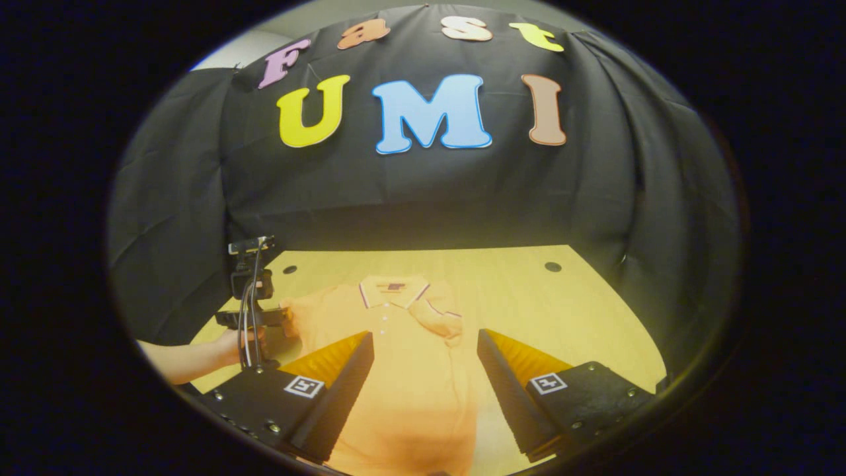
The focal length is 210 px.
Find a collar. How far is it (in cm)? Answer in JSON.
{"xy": [386, 289], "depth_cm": 49.5}
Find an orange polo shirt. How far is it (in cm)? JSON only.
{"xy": [406, 384], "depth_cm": 26.3}
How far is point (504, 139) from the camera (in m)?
0.530
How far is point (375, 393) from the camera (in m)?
0.244
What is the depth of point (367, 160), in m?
0.597
